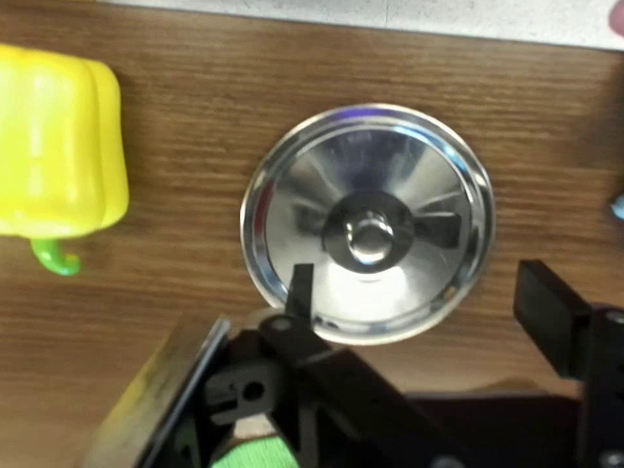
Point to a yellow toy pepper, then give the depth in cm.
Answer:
(38,143), 16.2 cm

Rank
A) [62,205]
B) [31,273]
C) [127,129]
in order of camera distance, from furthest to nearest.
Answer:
[31,273] > [127,129] > [62,205]

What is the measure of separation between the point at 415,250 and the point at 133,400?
5.19 inches

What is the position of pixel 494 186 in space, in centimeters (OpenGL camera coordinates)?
(7.4, 1.9, -18.9)

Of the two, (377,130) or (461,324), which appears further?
(461,324)

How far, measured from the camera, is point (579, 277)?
200 mm

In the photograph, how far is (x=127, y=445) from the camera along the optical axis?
0.081 metres

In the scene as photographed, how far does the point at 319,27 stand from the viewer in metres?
0.176

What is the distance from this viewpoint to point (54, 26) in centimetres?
18.3

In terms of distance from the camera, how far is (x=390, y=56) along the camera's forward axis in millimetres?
177

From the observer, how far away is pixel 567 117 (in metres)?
0.180

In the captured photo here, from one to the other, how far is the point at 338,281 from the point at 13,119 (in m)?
0.128

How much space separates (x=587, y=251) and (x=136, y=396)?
0.184m

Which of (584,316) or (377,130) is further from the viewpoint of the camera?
(377,130)

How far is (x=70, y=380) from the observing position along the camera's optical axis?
0.749 ft

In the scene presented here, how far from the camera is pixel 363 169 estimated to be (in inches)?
7.41

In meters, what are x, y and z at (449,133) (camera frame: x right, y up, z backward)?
(0.054, 0.039, -0.182)

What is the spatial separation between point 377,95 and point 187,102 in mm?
73
